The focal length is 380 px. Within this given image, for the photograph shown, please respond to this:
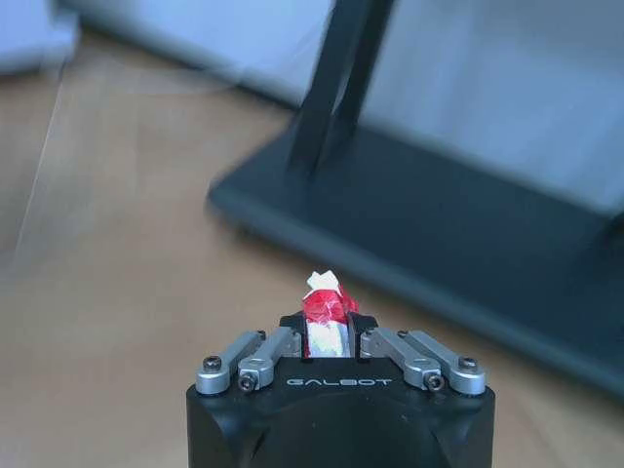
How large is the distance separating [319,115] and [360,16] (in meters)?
0.123

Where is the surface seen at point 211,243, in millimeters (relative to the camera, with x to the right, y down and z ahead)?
(-132, 8, 526)

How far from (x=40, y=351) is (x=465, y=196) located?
1.950 feet

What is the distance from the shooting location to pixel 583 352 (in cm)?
40.0

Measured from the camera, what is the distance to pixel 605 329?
1.422 feet

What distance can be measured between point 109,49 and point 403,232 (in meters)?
0.873

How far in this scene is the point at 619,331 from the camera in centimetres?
43.5

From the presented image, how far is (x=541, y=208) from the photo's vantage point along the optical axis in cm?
64.4

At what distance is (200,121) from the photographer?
77.7 cm

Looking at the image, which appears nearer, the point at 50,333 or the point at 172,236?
the point at 50,333

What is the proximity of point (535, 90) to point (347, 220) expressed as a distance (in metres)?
0.484

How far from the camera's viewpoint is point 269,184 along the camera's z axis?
0.508 meters

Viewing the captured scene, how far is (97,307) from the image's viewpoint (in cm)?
40.9

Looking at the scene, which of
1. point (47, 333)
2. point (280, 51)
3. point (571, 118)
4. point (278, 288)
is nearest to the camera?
point (47, 333)

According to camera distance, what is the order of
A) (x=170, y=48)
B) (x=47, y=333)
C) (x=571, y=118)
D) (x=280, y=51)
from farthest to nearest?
(x=170, y=48) → (x=280, y=51) → (x=571, y=118) → (x=47, y=333)

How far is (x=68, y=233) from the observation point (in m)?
0.478

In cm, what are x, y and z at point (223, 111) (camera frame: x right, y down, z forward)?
(-18.1, -27.6, 83.4)

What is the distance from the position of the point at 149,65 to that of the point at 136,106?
21.0 cm

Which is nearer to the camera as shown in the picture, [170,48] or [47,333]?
[47,333]

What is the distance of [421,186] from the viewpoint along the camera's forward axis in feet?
1.984

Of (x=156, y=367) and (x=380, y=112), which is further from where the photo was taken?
(x=380, y=112)

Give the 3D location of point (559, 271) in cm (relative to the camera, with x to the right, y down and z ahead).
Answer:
(33.7, 4.6, 50.3)

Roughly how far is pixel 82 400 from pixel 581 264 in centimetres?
62.6
